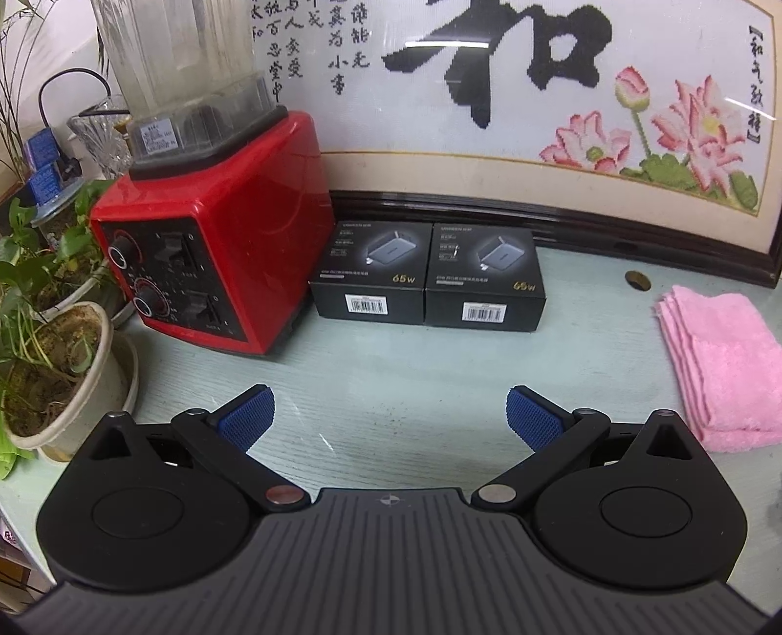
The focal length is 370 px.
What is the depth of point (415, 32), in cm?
30.1
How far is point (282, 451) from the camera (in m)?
0.25
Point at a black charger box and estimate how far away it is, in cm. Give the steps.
Pixel: (484, 281)
Endpoints: (427, 274), (542, 281)
Apparent size = √((542 - 427)² + (281 - 274)²) = 115 px
True size ≈ 9.9 cm
Depth = focal length × true size / apparent size = 370 × 9.9 / 115 = 31.9 cm
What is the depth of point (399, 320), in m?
0.32
